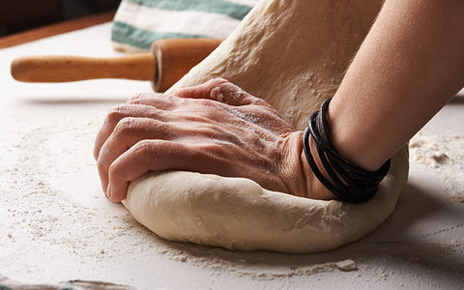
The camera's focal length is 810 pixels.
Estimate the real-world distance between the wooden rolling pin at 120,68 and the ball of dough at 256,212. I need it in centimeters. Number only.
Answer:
36.5
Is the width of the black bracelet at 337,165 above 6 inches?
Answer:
No.
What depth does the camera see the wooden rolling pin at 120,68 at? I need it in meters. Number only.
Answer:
0.815
